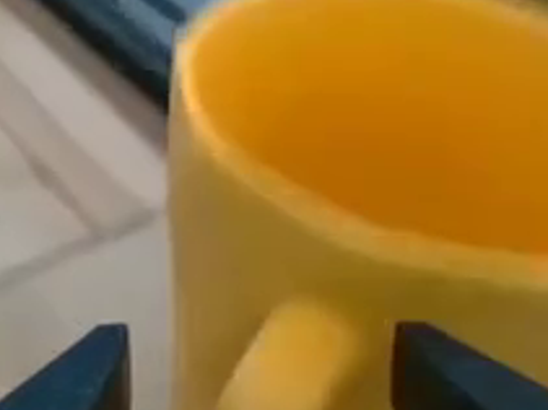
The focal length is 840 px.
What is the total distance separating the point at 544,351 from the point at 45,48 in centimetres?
34.0

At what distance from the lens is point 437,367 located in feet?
0.306

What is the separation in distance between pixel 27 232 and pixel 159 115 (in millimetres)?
96

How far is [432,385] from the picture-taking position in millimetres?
93

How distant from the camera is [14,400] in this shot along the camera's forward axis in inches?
3.08

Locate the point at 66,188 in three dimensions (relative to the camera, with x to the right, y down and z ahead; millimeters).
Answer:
(-84, -7, 329)

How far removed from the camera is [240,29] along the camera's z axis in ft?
0.516

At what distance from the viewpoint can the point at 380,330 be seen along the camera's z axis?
0.117m

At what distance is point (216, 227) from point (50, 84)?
0.928 ft

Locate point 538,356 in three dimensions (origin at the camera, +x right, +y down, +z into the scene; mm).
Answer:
(36, 21, 119)

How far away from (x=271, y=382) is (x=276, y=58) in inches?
3.20

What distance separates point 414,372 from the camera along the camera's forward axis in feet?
0.325

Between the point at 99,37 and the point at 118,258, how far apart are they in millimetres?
195

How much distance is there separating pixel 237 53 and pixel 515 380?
0.295 ft

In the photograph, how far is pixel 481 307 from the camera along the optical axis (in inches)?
4.40

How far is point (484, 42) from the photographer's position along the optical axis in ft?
0.576

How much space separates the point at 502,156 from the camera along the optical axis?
0.180 meters

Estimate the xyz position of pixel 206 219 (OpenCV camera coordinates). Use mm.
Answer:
(-10, 2, 126)
